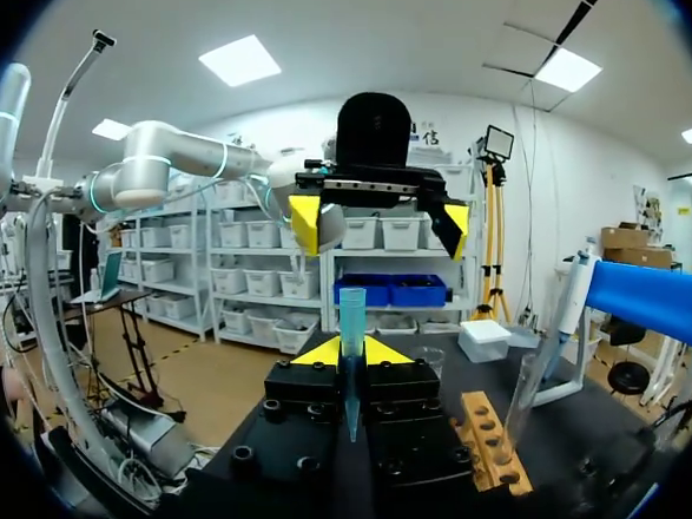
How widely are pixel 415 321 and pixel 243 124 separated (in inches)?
115.14

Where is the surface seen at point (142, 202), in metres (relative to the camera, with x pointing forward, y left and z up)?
(0.369, 0.416, 0.109)

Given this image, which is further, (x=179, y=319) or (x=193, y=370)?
(x=179, y=319)

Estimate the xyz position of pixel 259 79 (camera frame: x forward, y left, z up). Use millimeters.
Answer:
(1903, 885, 1782)

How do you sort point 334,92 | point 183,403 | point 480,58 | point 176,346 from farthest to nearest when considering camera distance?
point 334,92
point 176,346
point 480,58
point 183,403

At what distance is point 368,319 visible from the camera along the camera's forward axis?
6.964ft

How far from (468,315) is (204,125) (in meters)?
3.925

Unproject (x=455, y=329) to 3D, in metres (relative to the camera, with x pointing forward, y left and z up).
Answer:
(1.904, -0.921, -0.603)

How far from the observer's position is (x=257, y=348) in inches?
85.49

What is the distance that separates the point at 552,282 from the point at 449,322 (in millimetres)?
1358

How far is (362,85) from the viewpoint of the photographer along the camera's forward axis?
6.946ft

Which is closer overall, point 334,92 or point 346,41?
point 346,41

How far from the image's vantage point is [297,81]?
2.023 metres

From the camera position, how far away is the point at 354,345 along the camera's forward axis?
103 mm

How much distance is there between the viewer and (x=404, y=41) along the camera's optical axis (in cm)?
138.2

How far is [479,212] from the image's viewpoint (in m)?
1.662

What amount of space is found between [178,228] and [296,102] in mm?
1917

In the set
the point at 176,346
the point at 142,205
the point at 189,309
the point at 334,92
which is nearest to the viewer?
the point at 142,205

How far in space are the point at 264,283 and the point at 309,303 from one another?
42.9 cm

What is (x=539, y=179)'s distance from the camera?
6.578 feet

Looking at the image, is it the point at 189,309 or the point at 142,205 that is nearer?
the point at 142,205

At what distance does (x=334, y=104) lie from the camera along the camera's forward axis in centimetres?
234.3

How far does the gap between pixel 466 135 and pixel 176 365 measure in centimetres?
351.7
